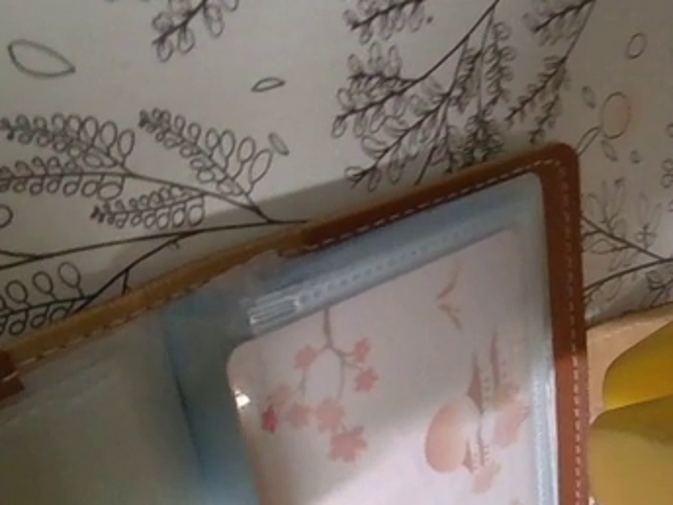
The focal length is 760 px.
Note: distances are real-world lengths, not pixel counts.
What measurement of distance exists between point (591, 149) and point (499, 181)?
31 mm

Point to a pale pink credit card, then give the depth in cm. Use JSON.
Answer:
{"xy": [394, 443], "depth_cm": 11.1}

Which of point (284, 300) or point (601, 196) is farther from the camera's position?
point (601, 196)

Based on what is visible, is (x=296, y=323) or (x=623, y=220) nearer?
(x=296, y=323)

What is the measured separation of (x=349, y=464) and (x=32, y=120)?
0.197ft

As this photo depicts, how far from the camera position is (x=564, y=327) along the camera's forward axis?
0.446 ft

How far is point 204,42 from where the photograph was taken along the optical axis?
0.325 feet

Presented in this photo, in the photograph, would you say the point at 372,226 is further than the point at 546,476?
No

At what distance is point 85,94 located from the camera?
9.2 centimetres

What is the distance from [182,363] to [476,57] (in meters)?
0.069

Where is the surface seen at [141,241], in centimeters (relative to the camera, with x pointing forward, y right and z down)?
(9.8, -2.5, -0.1)

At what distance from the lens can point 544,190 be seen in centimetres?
13.2

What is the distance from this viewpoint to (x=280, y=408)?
0.097m

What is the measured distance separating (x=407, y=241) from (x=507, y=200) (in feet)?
0.078

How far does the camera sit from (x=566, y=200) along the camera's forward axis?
0.136m

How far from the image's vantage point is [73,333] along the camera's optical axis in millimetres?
92

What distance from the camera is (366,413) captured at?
0.348 feet

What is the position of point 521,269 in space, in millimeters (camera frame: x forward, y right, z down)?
(124, 30, 3)
